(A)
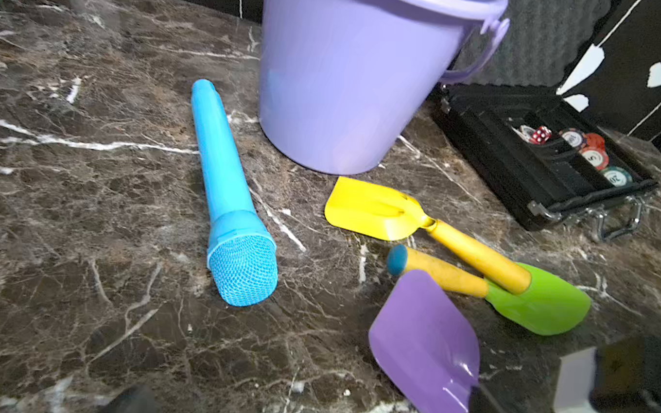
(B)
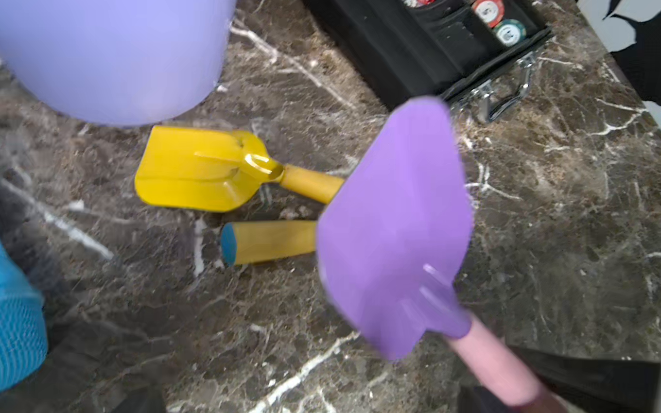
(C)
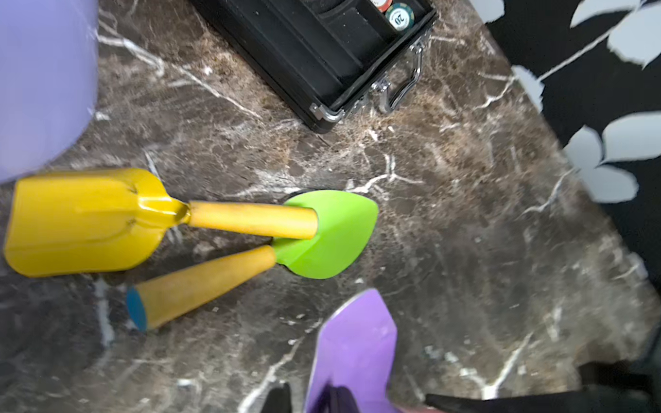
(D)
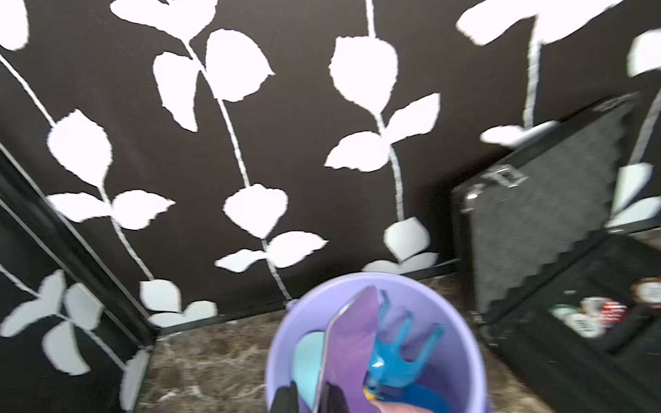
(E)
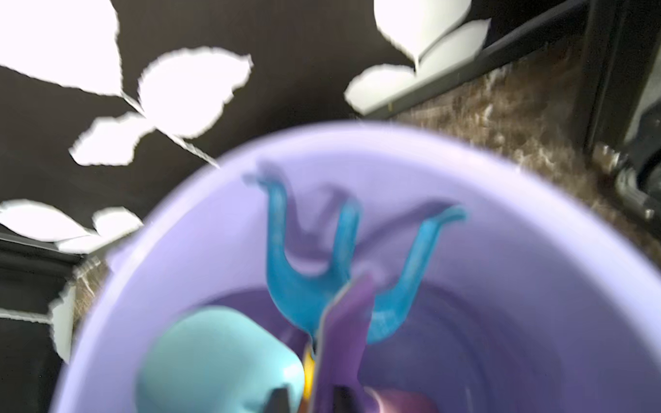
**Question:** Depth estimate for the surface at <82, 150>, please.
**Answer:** 302 millimetres.

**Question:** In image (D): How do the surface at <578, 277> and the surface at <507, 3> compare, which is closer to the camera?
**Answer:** The surface at <507, 3>.

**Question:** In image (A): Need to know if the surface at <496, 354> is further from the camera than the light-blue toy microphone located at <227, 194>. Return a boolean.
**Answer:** True

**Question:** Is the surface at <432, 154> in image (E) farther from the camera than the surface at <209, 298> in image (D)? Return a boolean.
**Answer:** False

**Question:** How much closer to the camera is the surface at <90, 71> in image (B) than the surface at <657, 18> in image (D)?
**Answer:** 255 millimetres.

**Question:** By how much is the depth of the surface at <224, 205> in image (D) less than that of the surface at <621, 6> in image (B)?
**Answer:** 124 millimetres.

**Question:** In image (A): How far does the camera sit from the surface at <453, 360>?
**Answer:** 227 millimetres.

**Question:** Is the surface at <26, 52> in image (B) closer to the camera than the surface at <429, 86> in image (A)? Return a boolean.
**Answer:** True

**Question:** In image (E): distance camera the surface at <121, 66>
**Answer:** 246 millimetres.

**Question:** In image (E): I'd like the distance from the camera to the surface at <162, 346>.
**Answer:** 148 millimetres.

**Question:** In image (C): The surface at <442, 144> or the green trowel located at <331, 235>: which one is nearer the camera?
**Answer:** The green trowel located at <331, 235>.

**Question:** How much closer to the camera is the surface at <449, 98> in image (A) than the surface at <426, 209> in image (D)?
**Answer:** 92 millimetres.

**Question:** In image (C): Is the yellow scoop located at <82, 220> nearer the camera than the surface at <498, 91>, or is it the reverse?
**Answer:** The yellow scoop located at <82, 220>.

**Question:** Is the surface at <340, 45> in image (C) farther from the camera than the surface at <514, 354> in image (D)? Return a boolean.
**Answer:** False

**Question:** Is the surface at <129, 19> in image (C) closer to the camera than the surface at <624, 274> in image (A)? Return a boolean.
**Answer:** True

